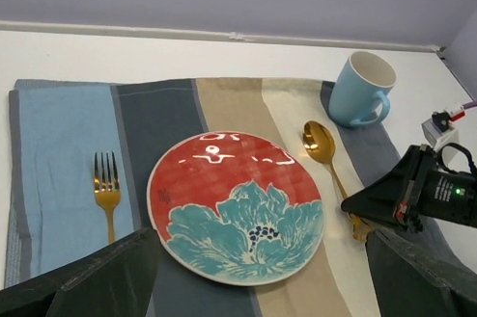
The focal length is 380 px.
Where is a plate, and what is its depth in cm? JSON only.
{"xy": [235, 205], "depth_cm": 46.1}
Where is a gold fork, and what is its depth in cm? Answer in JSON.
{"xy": [106, 183], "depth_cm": 42.5}
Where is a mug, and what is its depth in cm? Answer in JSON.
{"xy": [366, 80], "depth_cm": 53.8}
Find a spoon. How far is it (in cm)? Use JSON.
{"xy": [319, 143], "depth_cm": 55.7}
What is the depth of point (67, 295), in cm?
8.6
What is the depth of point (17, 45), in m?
0.503
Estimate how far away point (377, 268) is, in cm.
13.8
